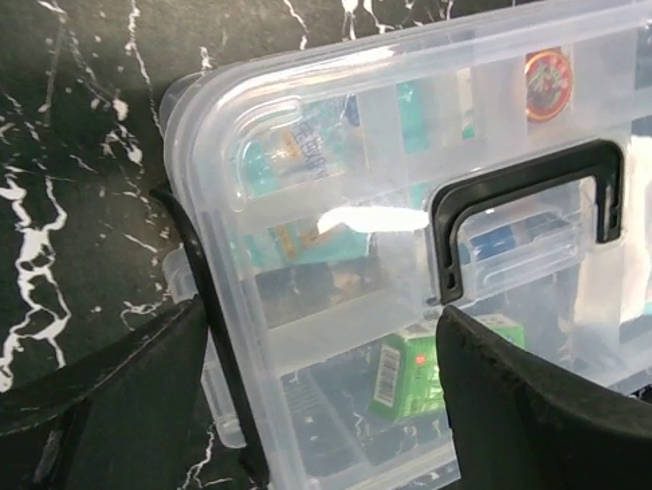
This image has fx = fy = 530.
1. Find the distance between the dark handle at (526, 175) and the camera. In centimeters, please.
17.9 centimeters.
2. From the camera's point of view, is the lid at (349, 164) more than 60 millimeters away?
Yes.
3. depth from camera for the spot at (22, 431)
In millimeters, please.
61 millimeters.
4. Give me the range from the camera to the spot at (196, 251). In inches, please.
6.0 inches.
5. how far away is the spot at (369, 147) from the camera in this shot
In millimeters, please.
157 millimeters.
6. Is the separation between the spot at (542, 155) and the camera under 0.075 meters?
No.
